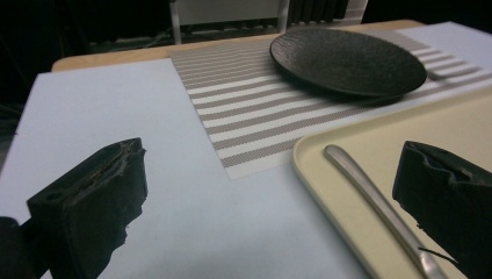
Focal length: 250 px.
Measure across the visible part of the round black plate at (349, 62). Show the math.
Real size ~ 20.2 cm
Edges: (271, 50), (426, 74)
Apparent size = sqrt((426 - 271)**2 + (74 - 50)**2) = 157 px
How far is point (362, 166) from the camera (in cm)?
22.1
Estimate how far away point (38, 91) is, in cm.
29.5
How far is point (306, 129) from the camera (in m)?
0.26
